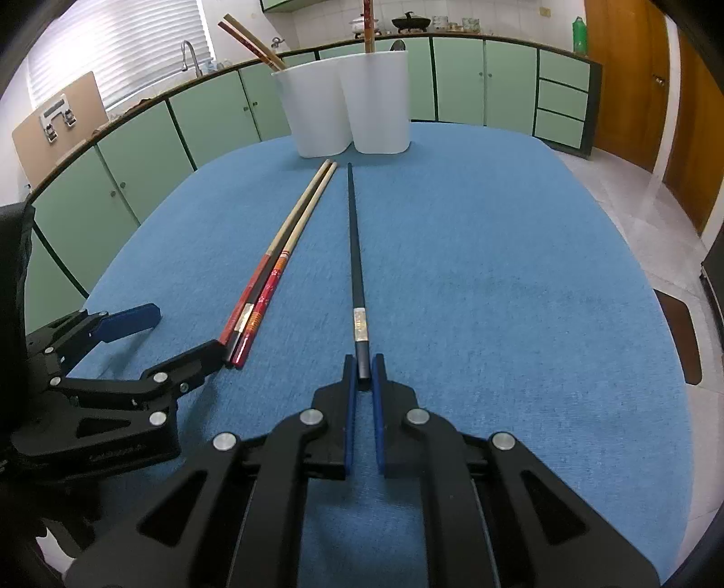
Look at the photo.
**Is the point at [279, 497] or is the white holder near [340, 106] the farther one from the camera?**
white holder near [340, 106]

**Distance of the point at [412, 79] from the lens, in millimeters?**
1518

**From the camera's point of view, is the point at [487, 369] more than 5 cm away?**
yep

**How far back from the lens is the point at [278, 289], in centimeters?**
17.4

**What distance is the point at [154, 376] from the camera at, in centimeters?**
9.5

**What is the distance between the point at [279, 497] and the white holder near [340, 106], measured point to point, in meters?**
0.333

